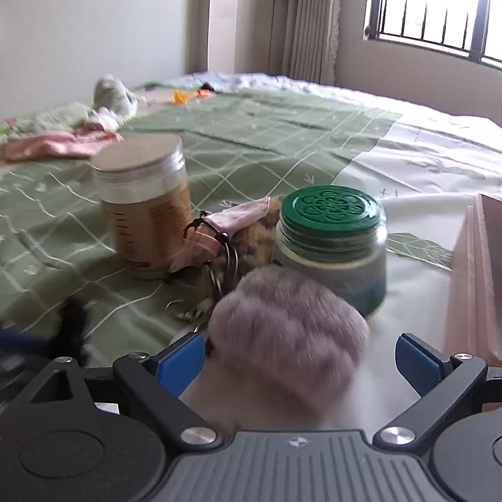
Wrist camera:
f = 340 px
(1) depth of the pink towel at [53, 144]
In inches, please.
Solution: About 18.3 inches.
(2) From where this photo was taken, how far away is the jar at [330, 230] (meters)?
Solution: About 0.190 meters.
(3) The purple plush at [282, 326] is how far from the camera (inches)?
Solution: About 6.2 inches.
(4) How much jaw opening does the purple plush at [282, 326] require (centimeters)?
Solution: About 7.8 centimeters.
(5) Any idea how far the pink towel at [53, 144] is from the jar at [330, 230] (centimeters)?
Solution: About 57.1 centimeters.
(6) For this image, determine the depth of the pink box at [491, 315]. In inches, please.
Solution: About 5.9 inches.
